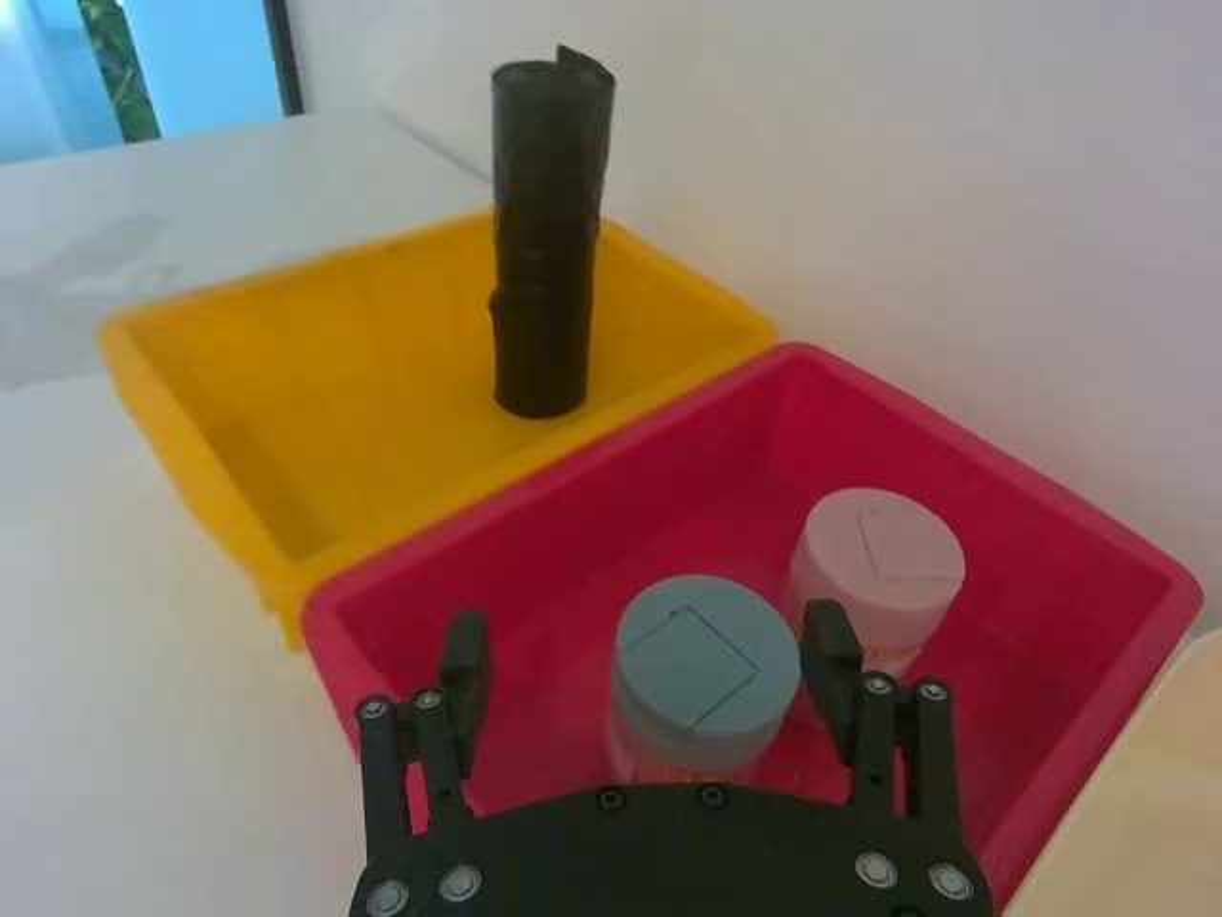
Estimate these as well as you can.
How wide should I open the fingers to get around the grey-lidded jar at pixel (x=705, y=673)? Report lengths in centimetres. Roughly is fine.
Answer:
5 centimetres
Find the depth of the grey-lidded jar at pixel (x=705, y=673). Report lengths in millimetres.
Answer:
195 millimetres
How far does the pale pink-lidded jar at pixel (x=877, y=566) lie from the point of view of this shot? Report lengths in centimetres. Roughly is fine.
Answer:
23 centimetres
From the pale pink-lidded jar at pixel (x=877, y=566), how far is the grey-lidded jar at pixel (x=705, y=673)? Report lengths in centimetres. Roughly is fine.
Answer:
7 centimetres
